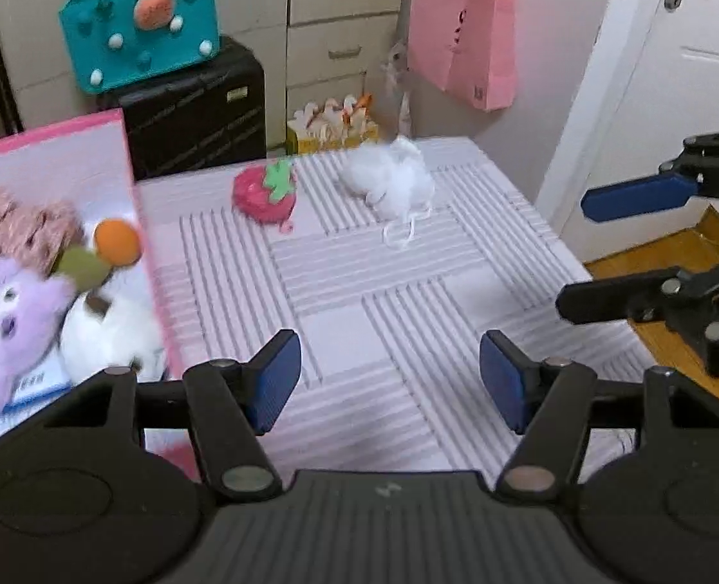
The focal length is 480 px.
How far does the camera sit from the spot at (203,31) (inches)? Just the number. 31.6
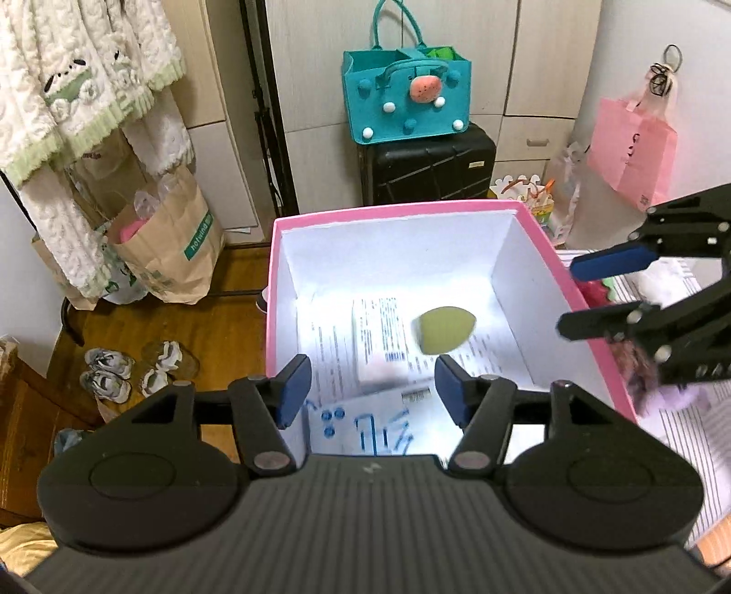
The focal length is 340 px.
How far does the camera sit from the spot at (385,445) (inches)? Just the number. 8.9
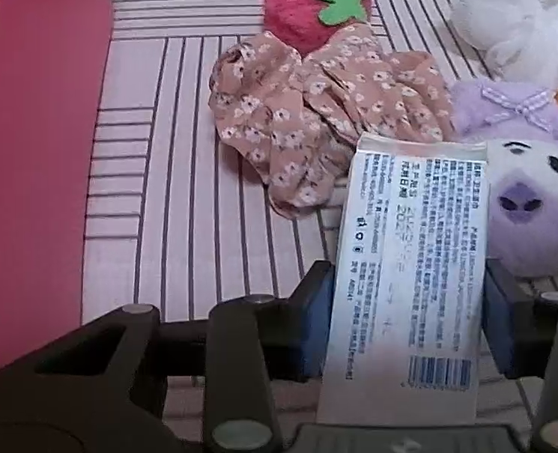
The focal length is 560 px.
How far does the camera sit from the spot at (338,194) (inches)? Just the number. 9.0
